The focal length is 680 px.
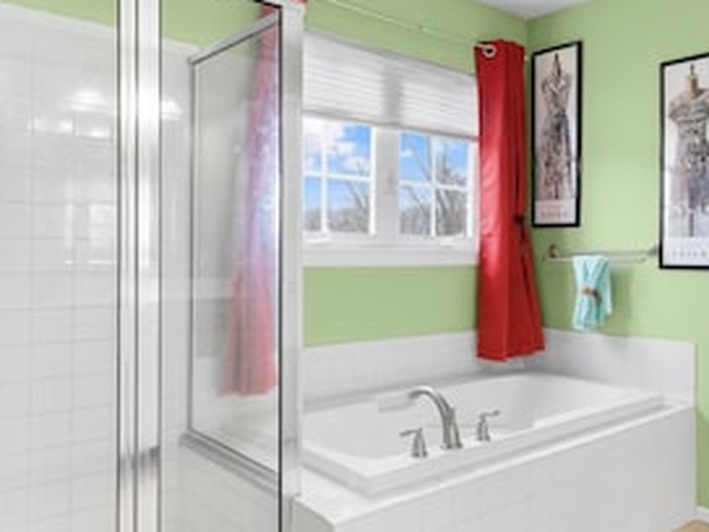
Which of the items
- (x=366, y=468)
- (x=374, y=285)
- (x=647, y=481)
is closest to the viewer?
(x=366, y=468)

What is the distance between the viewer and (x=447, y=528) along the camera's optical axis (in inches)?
80.0

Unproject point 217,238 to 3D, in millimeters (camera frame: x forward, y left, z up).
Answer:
(2143, 363, 80)

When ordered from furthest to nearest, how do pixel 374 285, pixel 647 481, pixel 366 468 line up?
1. pixel 374 285
2. pixel 647 481
3. pixel 366 468

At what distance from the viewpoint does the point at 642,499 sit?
8.33ft

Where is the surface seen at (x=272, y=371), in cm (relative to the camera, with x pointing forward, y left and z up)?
(212, 21, -31)

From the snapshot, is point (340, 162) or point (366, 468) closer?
point (366, 468)

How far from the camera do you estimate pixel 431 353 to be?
3.28 m

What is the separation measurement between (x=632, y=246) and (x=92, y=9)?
2.28 metres

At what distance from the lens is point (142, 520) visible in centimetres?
196

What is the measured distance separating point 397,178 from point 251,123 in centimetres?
120

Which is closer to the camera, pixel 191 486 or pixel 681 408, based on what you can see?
pixel 191 486

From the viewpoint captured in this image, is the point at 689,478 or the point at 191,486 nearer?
the point at 191,486

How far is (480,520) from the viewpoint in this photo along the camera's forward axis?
6.90ft

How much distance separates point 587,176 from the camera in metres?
3.24

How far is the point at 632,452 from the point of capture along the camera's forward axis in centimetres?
250

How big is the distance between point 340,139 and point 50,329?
138cm

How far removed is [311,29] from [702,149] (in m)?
1.72

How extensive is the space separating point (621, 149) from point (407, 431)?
5.33 ft

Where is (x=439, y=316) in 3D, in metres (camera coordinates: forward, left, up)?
(3.32, -0.43, -0.25)

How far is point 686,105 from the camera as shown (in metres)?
2.74

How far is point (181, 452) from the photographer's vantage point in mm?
2058

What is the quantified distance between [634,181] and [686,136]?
0.34 m
